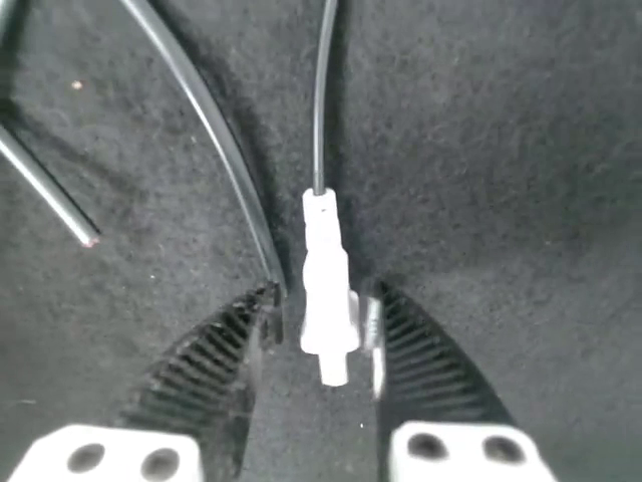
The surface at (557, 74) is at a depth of 4 inches.
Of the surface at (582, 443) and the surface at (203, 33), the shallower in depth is the surface at (203, 33).
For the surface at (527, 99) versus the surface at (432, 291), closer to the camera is the surface at (527, 99).
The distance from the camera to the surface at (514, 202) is 4 inches.
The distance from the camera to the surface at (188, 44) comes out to 4 inches.
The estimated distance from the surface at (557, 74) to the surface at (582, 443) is 5 inches.
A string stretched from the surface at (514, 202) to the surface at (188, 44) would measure 3 inches.
